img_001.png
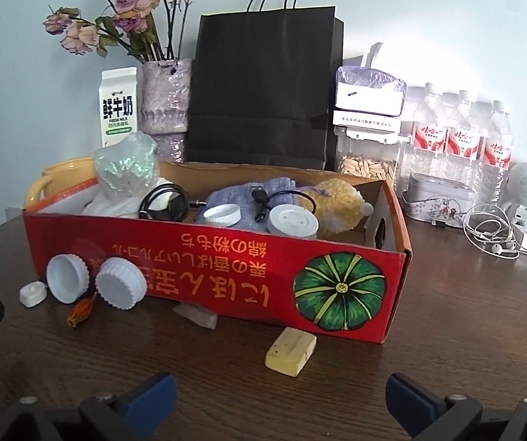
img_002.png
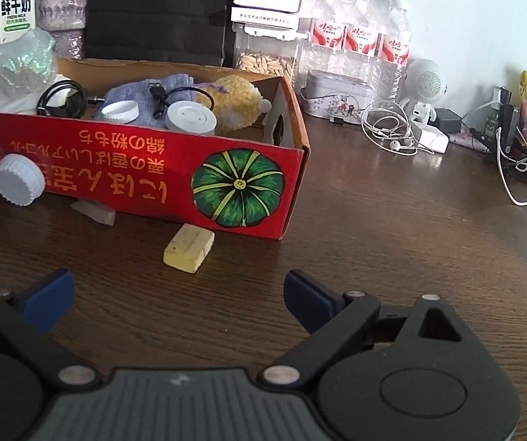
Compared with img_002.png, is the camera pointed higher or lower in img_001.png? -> higher
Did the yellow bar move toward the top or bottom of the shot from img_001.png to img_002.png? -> top
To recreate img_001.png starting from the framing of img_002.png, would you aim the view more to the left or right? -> left
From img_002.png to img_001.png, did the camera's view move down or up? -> up
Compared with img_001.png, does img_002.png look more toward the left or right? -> right
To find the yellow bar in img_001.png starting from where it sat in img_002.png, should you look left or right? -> right
